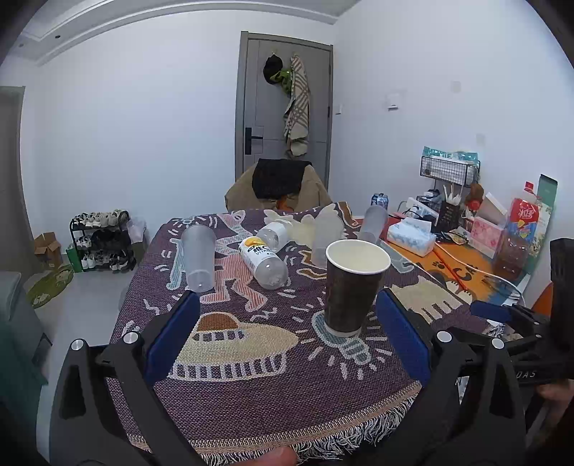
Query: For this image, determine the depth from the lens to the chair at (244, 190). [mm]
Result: 1236 mm
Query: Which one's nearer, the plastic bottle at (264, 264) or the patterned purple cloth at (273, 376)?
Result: The patterned purple cloth
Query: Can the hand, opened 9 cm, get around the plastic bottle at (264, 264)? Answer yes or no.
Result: Yes
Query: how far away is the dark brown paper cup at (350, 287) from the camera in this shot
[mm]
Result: 254 mm
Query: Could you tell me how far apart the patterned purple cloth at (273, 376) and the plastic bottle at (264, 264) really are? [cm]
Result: 20.9 cm
